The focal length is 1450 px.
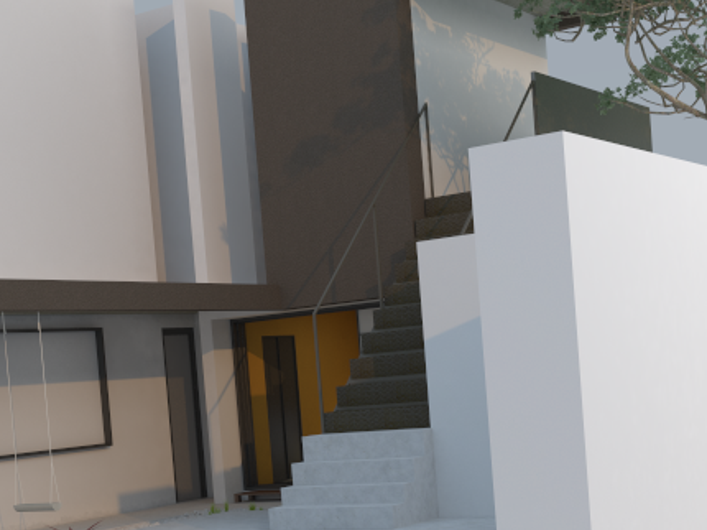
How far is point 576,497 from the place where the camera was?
275 inches

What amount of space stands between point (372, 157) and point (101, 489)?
178 inches

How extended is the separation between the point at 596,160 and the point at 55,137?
9120 mm

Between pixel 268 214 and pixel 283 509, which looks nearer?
pixel 283 509

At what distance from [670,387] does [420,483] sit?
12.7 ft

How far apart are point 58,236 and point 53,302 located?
3193 millimetres

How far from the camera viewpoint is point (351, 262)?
14.8 m

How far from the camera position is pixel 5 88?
14.9 meters

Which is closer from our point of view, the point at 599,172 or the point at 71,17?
the point at 599,172

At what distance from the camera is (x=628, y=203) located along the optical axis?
306 inches

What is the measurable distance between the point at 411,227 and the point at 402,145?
2.64 feet

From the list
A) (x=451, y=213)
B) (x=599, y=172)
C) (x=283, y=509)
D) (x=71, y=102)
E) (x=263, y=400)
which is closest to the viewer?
(x=599, y=172)

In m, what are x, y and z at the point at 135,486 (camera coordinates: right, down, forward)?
(-2.40, 2.43, 15.84)

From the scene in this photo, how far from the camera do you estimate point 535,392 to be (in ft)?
23.3

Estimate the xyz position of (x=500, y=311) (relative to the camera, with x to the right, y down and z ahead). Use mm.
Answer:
(712, 234, 7223)

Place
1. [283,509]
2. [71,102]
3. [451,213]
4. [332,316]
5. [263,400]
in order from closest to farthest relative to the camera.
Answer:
[283,509] < [451,213] < [71,102] < [263,400] < [332,316]

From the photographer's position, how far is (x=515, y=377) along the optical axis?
23.5 ft

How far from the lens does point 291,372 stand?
17.4 m

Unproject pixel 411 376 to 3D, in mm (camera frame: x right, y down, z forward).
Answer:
(509, 966, 12758)

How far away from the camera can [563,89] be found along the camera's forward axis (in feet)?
49.1

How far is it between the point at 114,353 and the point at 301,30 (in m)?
3.94

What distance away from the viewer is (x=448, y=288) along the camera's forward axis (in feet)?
38.9

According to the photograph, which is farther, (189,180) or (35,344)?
(189,180)
